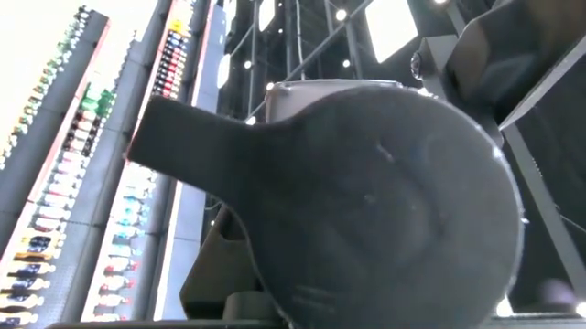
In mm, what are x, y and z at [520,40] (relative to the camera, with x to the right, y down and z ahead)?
(121, -66, 160)

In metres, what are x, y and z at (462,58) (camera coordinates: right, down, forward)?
(0.104, -0.065, 0.185)

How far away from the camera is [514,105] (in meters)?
0.175

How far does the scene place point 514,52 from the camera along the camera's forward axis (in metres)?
0.160

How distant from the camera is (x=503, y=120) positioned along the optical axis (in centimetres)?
17.8

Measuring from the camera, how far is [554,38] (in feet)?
0.508

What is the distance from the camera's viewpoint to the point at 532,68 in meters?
0.162

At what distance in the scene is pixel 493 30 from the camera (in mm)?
165

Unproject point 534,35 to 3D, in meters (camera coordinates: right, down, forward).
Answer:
(0.128, -0.068, 0.159)

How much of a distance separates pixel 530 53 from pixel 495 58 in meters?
0.017

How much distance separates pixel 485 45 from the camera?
0.164 metres

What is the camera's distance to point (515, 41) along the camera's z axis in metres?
0.160

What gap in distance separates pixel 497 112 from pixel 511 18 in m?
0.052

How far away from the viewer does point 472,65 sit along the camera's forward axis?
0.176 metres
